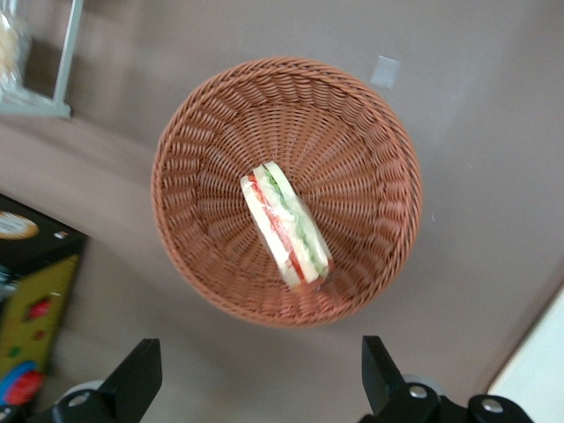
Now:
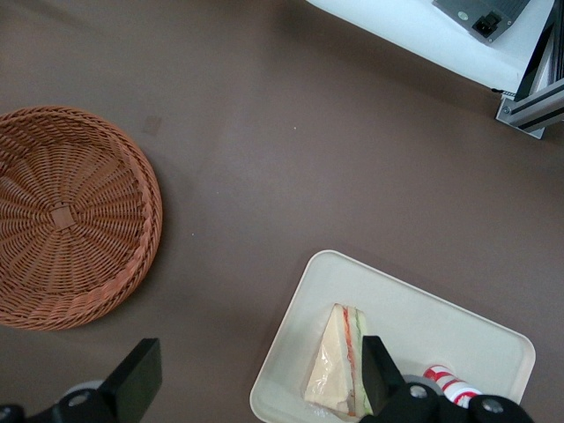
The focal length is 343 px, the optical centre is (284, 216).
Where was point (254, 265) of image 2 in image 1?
[509, 257]
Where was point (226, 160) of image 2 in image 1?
[486, 121]
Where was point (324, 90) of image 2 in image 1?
out of view
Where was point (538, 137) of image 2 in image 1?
out of view
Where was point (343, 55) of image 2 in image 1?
out of view
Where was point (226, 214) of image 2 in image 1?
[479, 193]
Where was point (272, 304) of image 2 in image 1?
[527, 302]
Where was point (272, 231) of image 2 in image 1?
[540, 215]
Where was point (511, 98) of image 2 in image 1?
out of view
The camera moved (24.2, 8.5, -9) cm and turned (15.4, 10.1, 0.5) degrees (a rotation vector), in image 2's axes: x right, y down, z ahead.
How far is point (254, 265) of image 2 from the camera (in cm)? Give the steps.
Same point in image 1: (509, 257)
Lens distortion: small
Corrected for the turn = (509, 257) rotated by (-15.4, -10.1, -0.5) degrees = (443, 346)
Disparity in x = 443 - 254 = 189 px
Pixels from centre = 443 - 284 = 159 px
Depth = (focal length · move right - pixels from centre · move ahead) / disparity = (343 · 24.2 - 159 · (-9)) / 189 = (8300.6 - (-1431)) / 189 = 9731.6 / 189 = 51.5 cm
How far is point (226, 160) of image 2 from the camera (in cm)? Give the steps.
Same point in image 1: (486, 121)
Lens distortion: small
Corrected for the turn = (486, 121) rotated by (-15.4, -10.1, -0.5) degrees = (406, 218)
Disparity in x = 406 - 226 = 180 px
Pixels from centre = 406 - 284 = 122 px
Depth = (focal length · move right - pixels from centre · move ahead) / disparity = (343 · 24.2 - 122 · (-9)) / 180 = (8300.6 - (-1098)) / 180 = 9398.6 / 180 = 52.2 cm
